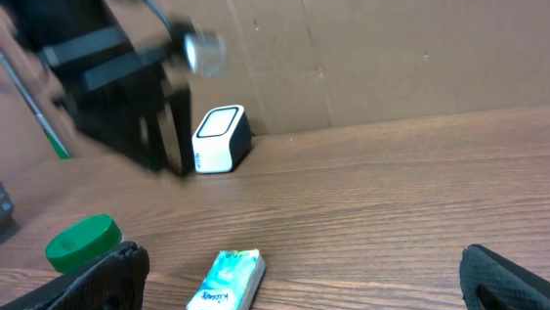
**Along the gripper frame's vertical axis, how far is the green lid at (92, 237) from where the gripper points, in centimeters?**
15.6 down

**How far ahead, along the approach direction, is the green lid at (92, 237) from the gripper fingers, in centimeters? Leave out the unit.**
18.7

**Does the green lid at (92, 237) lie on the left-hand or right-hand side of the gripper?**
left

